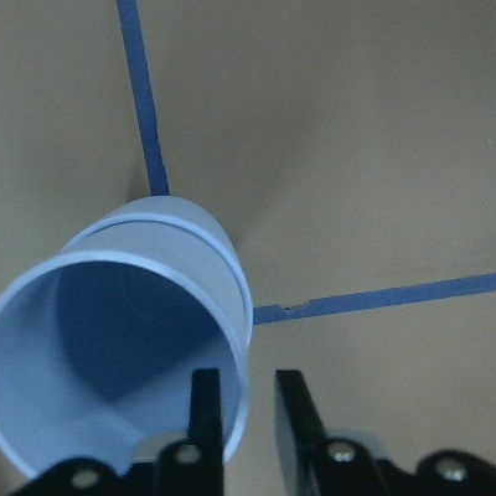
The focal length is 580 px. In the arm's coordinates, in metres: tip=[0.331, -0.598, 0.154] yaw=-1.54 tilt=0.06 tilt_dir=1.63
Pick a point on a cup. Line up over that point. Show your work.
Cup: pixel (93, 344)
Going straight down, the gripper lands at: (247, 406)
Error right in the picture ≈ -0.059 m
Error up in the picture ≈ -0.005 m (as if seen from straight overhead; perspective puts the point's pixel above the landing spot)
Picture right, in the arm's axes = (cos(yaw), sin(yaw)) = (cos(-1.54), sin(-1.54)) = (0.031, -1.000)
Picture up, in the arm's axes = (-sin(yaw), cos(yaw)) = (1.000, 0.031)
Move = error right * picture right + error up * picture up = -0.059 * (0.031, -1.000) + (-0.005) * (1.000, 0.031) = (-0.007, 0.059) m
New position = tip + move = (0.331, -0.598) + (-0.007, 0.059) = (0.324, -0.539) m
Length of the move = sqrt((-0.007)^2 + 0.059^2) = 0.059 m
Lined up already (within 0.02 m)? 0.059 >= 0.02, so no
